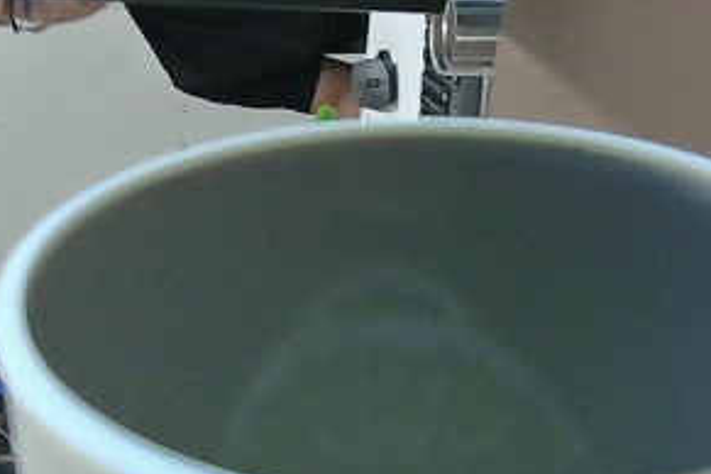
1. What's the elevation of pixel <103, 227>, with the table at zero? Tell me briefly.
It's 9.9 inches up.
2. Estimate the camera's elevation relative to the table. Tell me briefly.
It's 9.9 inches up.
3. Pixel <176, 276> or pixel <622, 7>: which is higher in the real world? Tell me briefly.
Pixel <176, 276> is higher.
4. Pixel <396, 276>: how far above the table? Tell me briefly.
It's 8.4 inches up.
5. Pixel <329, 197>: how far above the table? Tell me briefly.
Its height is 8.8 inches.
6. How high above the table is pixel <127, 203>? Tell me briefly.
Its height is 9.7 inches.
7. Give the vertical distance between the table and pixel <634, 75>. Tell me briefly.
Its height is 0.0 inches.
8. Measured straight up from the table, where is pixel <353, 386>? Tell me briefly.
It's 8.7 inches up.
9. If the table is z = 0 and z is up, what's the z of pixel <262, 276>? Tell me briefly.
Its height is 9.1 inches.
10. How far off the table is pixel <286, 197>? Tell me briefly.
It's 9.0 inches up.
